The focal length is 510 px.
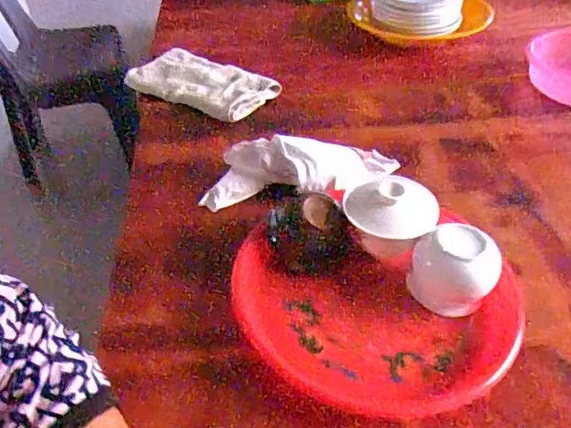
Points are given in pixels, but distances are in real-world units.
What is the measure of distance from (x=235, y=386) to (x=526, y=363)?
9.64 inches

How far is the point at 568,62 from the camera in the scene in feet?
2.74

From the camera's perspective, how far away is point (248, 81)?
2.599 feet

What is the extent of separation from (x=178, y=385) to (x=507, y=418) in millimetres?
266

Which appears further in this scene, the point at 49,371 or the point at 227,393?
the point at 227,393

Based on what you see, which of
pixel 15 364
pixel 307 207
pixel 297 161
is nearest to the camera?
pixel 15 364

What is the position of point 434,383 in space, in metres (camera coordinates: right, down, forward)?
(0.120, 0.137, 0.424)

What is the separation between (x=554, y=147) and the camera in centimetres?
70.0

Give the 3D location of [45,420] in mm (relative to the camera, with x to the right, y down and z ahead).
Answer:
(-139, 120, 288)

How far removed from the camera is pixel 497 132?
2.344 ft

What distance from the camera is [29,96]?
1209mm

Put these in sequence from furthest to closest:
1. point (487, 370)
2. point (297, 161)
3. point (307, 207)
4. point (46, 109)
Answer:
point (46, 109) > point (297, 161) > point (307, 207) > point (487, 370)

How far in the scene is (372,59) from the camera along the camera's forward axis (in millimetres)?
962

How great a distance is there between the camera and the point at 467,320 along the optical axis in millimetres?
476

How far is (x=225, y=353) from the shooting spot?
0.47 meters

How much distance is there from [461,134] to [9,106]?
1.07 metres

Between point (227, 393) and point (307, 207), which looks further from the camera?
point (307, 207)

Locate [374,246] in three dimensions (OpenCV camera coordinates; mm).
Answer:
(84, 31, 492)

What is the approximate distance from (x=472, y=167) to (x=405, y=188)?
0.655ft

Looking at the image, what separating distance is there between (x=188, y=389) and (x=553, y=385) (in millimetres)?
302

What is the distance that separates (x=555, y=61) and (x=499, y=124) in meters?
0.20

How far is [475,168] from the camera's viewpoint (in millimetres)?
653

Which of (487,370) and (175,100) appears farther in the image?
(175,100)
